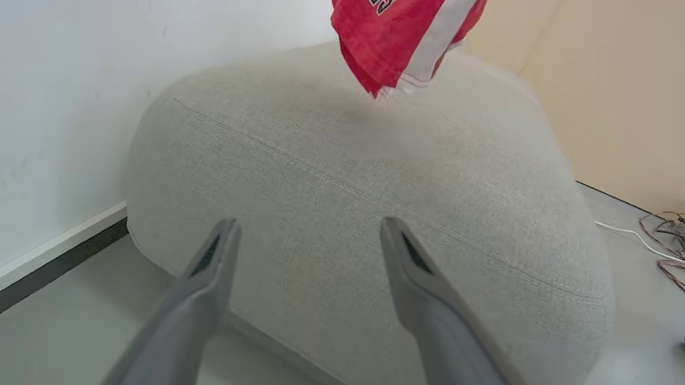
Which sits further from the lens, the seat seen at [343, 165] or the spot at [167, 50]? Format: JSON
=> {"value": "spot at [167, 50]"}
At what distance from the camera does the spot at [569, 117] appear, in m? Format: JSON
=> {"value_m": 1.495}
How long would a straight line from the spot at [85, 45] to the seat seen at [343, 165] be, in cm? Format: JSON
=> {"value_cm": 34.3}
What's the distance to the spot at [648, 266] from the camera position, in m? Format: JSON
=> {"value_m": 1.140}
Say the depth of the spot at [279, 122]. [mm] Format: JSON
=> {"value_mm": 365}
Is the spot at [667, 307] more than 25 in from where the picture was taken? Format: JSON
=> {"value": true}
